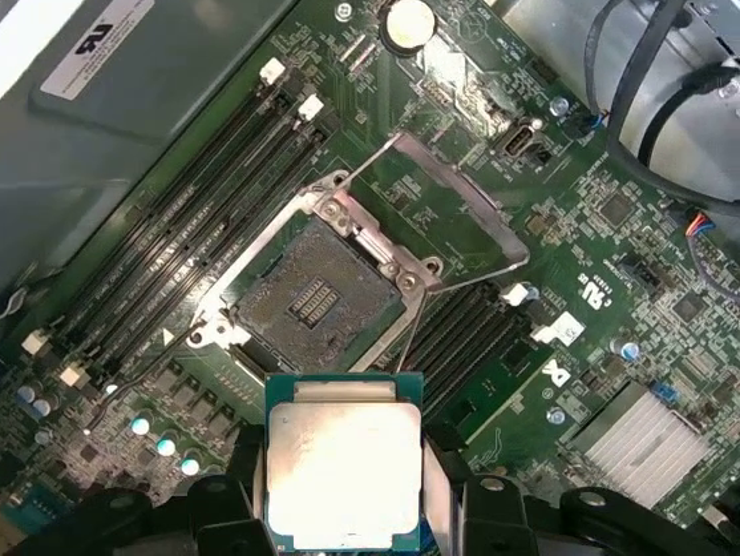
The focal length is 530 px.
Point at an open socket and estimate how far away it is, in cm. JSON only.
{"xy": [311, 298], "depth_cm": 23.3}
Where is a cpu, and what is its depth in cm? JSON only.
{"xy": [342, 464], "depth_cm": 14.7}
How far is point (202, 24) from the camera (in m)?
0.156
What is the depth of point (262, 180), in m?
0.227
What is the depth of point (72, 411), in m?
0.239
